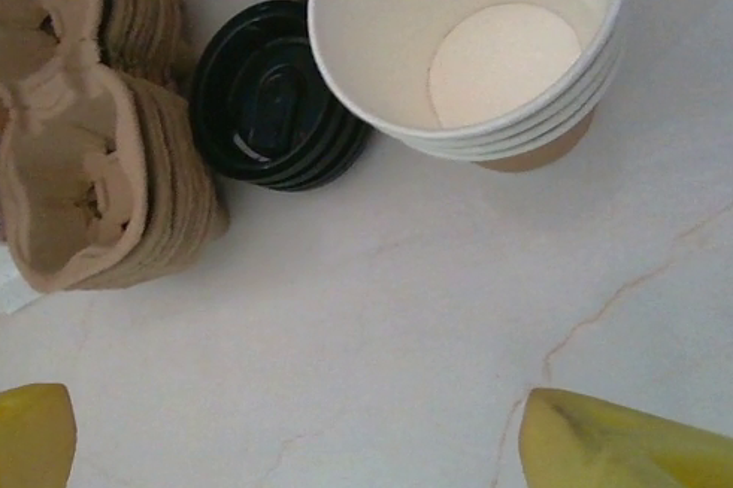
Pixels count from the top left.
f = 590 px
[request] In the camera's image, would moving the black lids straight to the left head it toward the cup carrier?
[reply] yes
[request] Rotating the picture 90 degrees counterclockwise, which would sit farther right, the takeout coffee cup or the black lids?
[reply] the black lids
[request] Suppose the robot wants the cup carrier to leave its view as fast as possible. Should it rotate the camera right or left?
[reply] right
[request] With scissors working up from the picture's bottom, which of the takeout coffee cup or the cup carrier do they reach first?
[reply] the cup carrier
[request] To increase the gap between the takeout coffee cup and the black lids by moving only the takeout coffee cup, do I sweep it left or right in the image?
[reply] right
